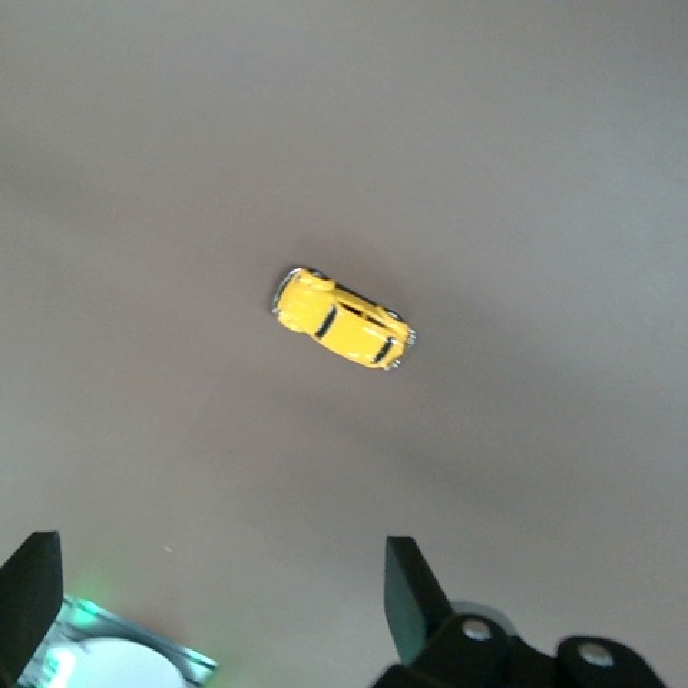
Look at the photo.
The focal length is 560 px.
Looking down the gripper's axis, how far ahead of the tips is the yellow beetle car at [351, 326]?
approx. 10.0 inches
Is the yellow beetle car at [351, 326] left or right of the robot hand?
right
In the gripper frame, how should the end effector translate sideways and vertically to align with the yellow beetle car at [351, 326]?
right by 3.1 inches, up by 1.8 inches
